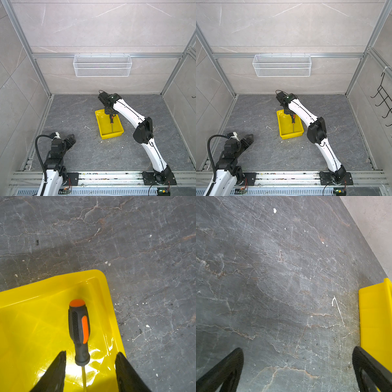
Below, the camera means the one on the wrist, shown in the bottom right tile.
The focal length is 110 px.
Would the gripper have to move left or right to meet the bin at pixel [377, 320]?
Right

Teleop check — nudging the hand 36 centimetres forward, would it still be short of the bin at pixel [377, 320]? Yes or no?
No

